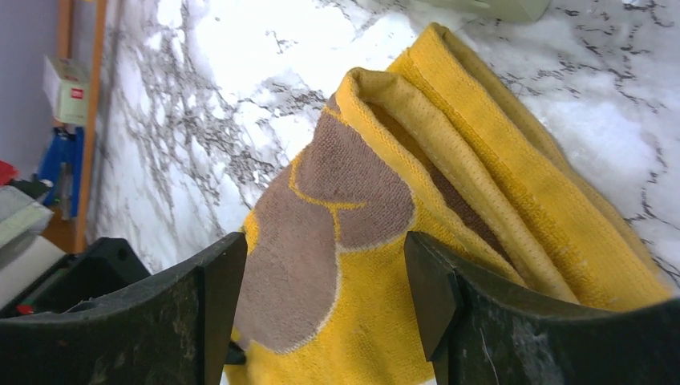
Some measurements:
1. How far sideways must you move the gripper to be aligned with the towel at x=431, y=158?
right by 1.6 in
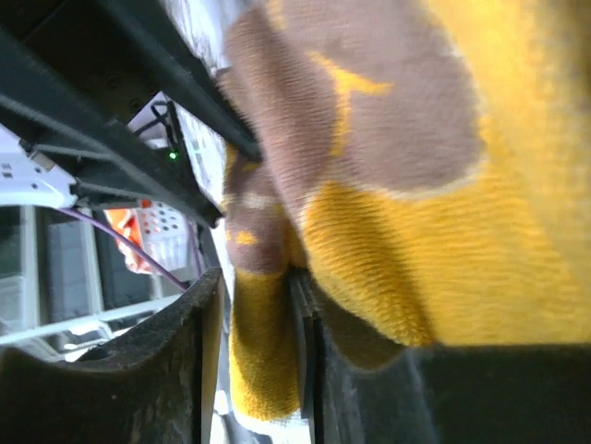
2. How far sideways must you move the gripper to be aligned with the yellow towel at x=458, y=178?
right by 1.5 in
